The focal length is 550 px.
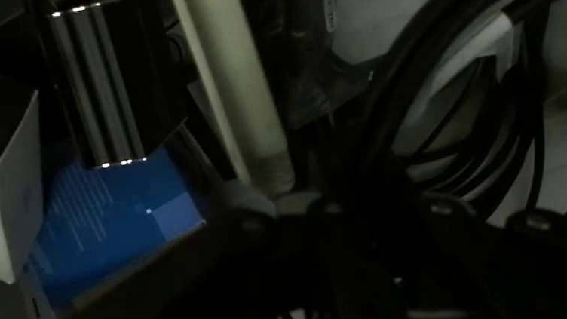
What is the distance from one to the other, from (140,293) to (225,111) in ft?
0.240

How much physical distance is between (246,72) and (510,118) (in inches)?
8.57

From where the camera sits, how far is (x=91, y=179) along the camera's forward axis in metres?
0.309

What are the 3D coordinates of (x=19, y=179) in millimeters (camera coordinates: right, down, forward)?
(-116, 9, 236)

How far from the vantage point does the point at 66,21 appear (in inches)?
8.96

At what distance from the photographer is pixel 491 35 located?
0.453 feet

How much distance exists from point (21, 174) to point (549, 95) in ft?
0.898

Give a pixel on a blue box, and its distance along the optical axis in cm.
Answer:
(103, 219), 31.3 cm

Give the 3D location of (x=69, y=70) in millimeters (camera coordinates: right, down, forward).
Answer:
(-93, -39, 234)

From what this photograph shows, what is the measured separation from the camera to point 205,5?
0.152 m

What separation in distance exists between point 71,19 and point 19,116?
0.046 metres

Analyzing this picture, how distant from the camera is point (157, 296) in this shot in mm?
94

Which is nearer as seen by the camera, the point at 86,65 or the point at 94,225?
the point at 86,65

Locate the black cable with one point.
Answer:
(403,65)

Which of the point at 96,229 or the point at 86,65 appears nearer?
the point at 86,65

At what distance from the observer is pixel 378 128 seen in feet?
0.458

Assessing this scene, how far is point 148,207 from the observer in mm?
311

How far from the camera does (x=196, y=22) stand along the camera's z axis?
15.2 cm
